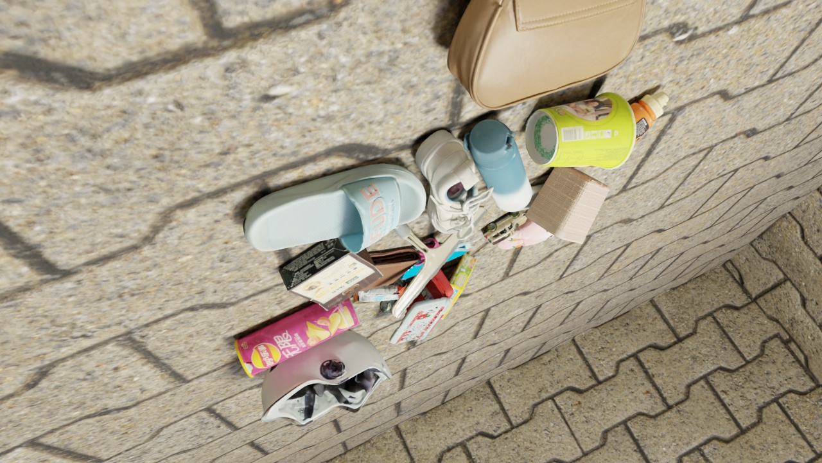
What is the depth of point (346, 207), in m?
0.70
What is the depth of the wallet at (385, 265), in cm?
102.7
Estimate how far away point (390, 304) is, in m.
1.14
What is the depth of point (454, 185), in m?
0.79
